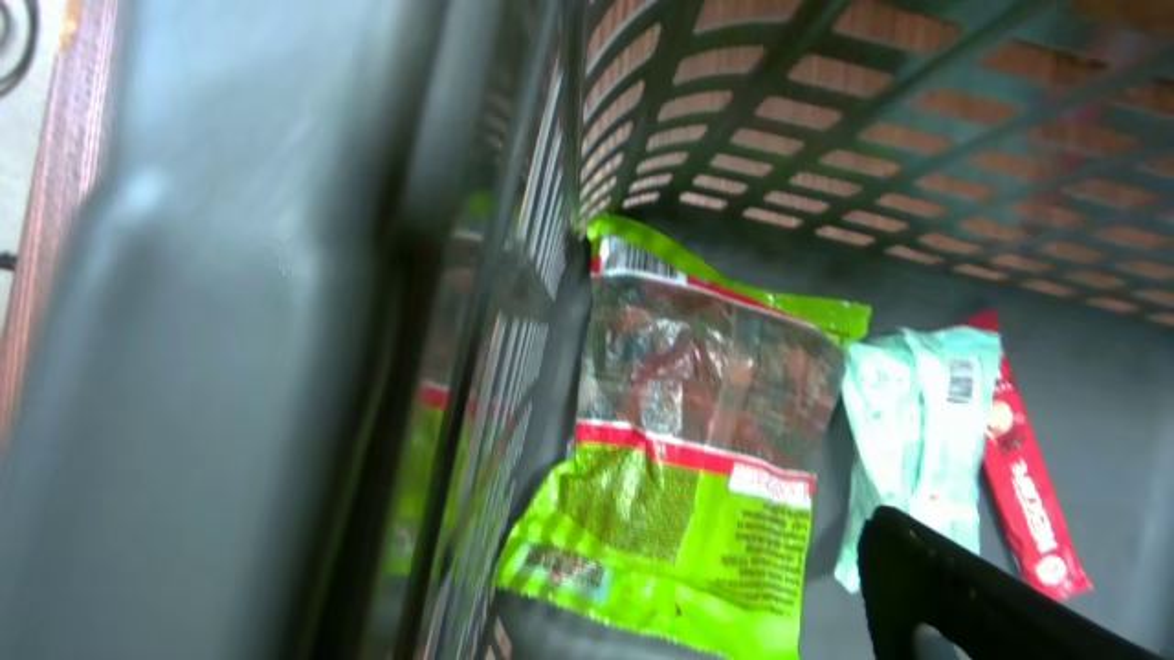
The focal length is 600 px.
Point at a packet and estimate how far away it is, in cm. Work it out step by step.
Position in the image: (1017, 477)
Endpoints: (992, 494), (1047, 474)
Apparent size = sqrt((1047 - 992)^2 + (494 - 474)^2) = 59 px
Actual size ≈ 2.9 cm
Depth = focal length * actual size / apparent size = 600 * 2.9 / 59 = 29.5 cm
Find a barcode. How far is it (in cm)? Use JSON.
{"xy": [960, 395], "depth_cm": 28.1}
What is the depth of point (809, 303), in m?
0.280
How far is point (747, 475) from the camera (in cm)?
25.0
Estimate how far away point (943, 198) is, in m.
0.214
